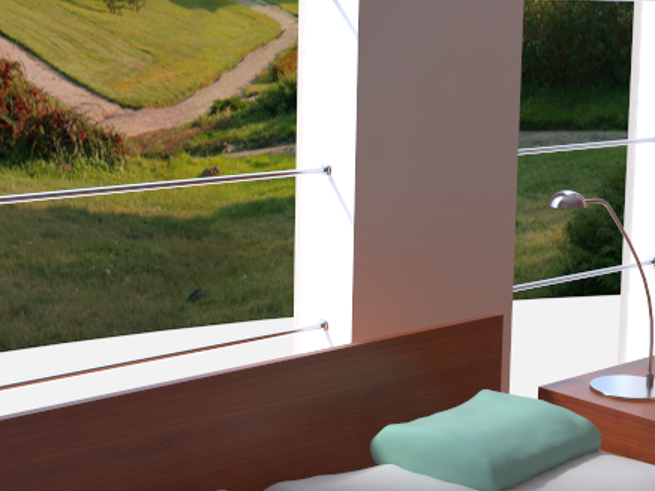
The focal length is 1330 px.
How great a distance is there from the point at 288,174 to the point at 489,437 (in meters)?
0.74

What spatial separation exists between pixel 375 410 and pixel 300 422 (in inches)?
7.3

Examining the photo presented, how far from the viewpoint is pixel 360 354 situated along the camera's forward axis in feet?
8.11

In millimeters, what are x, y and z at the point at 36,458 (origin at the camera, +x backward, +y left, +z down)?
(-2044, 443, 324)

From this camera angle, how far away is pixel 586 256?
5625 mm

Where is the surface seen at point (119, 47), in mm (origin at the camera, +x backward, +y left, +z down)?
(-4656, 737, -702)

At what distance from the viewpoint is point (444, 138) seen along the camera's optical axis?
2.90 metres

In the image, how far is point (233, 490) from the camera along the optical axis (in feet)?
7.60

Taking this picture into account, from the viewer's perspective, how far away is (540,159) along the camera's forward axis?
5.48 meters

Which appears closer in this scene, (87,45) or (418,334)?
(418,334)

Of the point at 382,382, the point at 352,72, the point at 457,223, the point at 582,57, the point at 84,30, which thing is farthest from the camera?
the point at 582,57

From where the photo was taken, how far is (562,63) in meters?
5.43

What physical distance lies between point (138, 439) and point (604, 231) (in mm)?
3783

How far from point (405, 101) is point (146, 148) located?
214 cm

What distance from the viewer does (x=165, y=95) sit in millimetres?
4781

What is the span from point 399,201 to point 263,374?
662mm

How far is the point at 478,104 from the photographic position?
296 cm

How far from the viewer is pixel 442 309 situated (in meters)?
2.98

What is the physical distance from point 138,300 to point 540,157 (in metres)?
1.77

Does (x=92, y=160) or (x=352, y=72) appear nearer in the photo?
(x=352, y=72)

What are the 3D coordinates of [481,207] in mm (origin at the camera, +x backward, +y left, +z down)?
(-3016, -349, -87)

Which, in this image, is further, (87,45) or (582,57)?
(582,57)

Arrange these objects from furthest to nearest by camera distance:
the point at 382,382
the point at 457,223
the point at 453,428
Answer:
1. the point at 457,223
2. the point at 382,382
3. the point at 453,428
